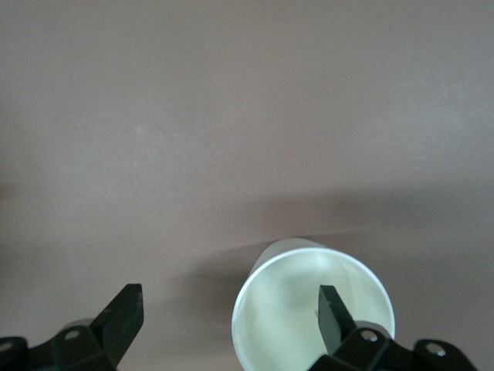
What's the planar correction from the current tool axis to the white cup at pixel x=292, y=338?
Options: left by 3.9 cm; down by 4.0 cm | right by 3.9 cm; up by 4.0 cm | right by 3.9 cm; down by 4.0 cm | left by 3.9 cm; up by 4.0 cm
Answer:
right by 3.9 cm; down by 4.0 cm
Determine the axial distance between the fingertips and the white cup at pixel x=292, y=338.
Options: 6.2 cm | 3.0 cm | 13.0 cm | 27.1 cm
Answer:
3.0 cm
